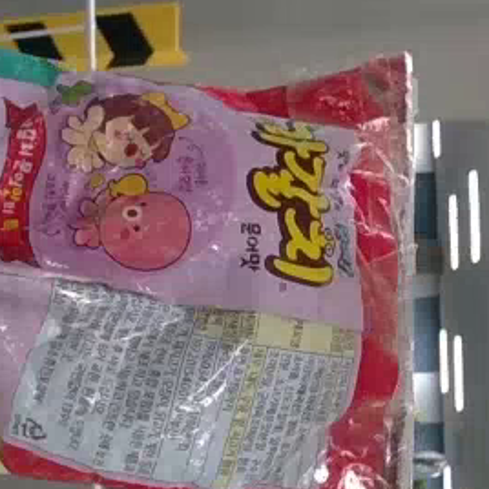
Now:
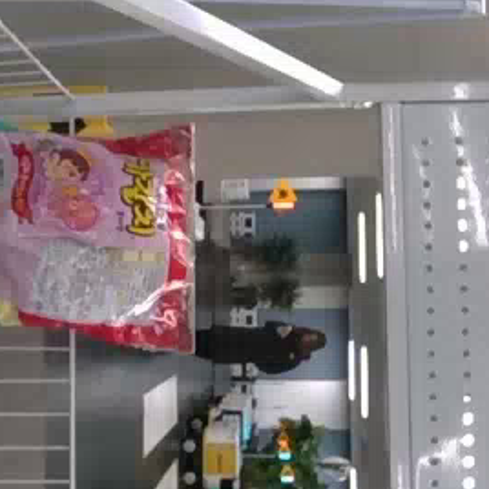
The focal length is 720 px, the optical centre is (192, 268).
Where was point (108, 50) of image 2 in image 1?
out of view
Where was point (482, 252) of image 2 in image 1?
out of view
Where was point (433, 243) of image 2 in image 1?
out of view
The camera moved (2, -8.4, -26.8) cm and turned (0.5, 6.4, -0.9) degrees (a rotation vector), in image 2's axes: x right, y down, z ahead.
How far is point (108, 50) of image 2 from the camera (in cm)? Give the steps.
In image 1: out of view, so can't triangulate
Depth ≈ 163.9 cm
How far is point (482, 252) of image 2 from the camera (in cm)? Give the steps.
In image 1: out of view, so can't triangulate
Depth ≈ 53.7 cm
